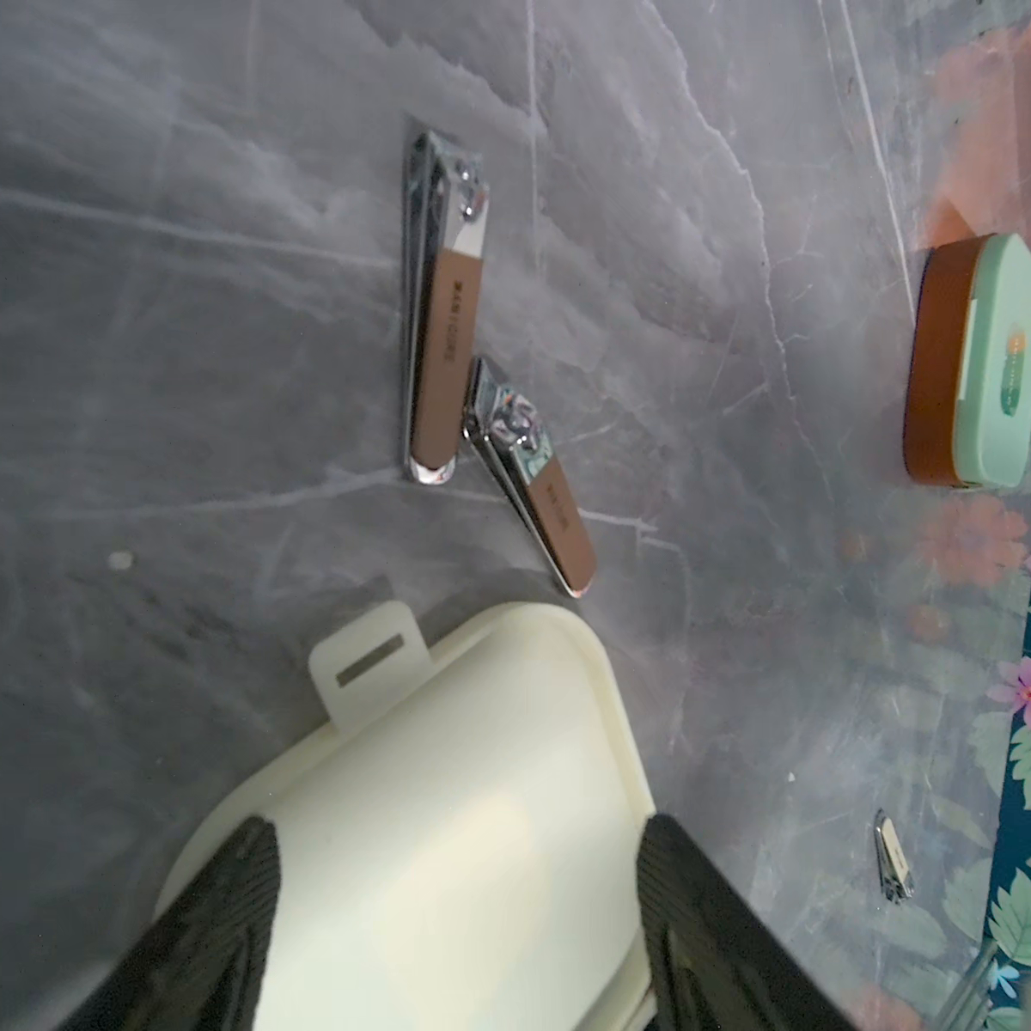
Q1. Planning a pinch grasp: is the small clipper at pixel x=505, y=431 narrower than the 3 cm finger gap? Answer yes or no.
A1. yes

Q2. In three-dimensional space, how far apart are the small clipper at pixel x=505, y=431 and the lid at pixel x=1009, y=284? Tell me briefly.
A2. approx 30 cm

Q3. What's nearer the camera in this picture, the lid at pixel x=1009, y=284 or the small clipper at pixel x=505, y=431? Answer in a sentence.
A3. That would be the small clipper.

